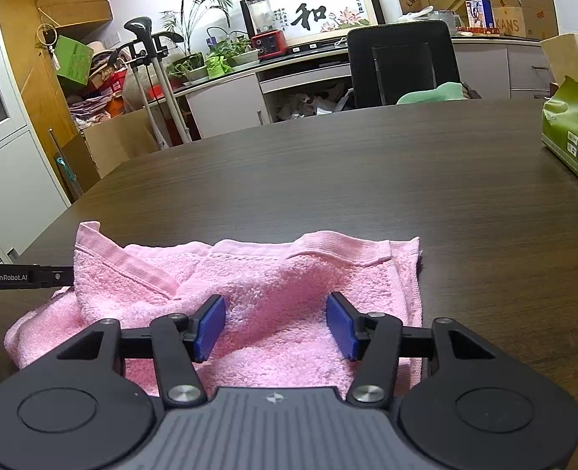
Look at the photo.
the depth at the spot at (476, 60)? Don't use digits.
one hundred twelve centimetres
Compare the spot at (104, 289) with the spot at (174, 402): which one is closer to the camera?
the spot at (174, 402)
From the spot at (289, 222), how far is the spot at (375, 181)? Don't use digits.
nine centimetres
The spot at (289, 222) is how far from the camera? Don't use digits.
twenty-seven centimetres
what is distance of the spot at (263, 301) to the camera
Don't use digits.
fifteen centimetres
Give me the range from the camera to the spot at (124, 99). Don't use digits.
one hundred seventy-four centimetres
